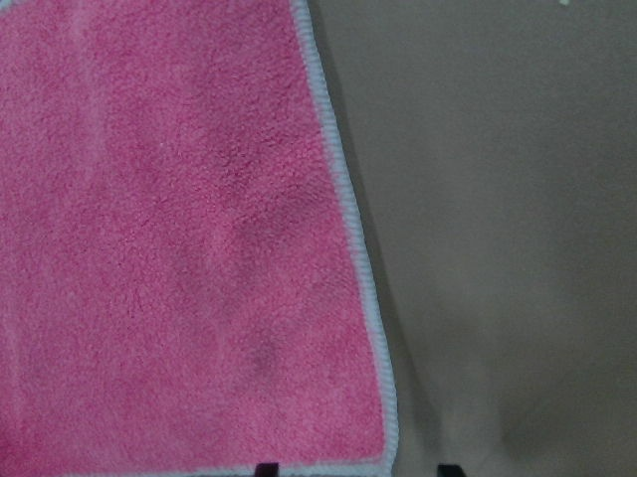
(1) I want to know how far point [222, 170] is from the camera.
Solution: ~7.4 inches.
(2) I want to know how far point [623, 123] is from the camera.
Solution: ~5.4 inches.
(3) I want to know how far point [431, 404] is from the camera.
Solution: ~6.6 inches.
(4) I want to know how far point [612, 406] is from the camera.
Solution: ~5.7 inches.
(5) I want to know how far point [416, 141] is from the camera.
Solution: ~6.3 inches.
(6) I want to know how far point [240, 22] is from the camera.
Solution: ~7.0 inches.
